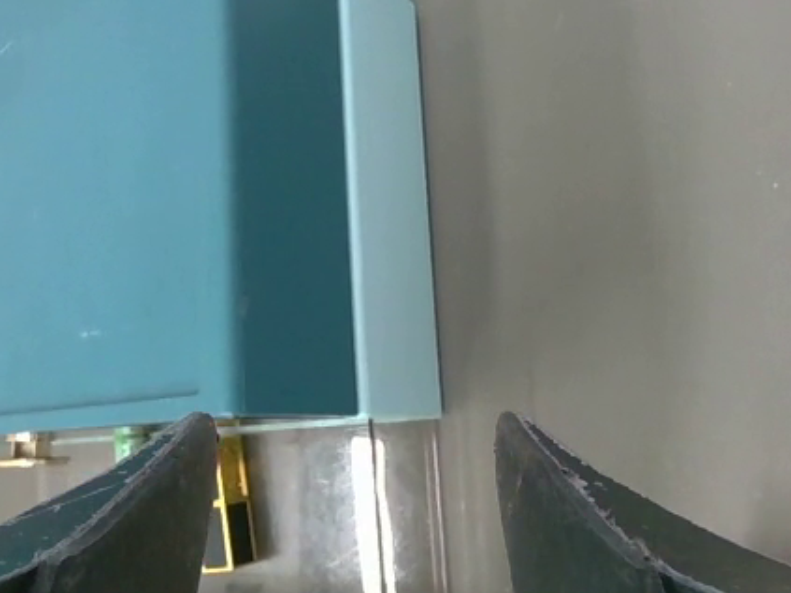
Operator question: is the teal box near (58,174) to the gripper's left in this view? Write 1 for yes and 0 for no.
1
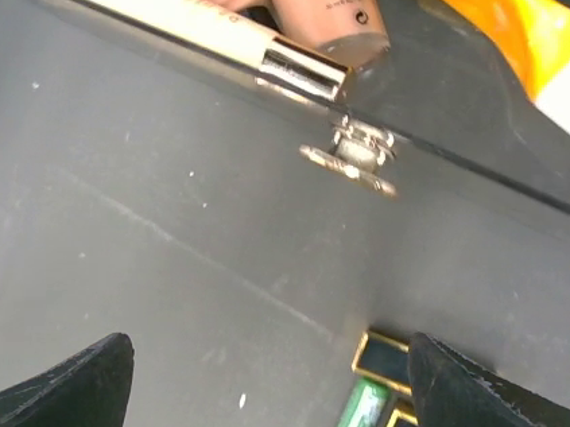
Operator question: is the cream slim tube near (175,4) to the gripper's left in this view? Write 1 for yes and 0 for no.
1
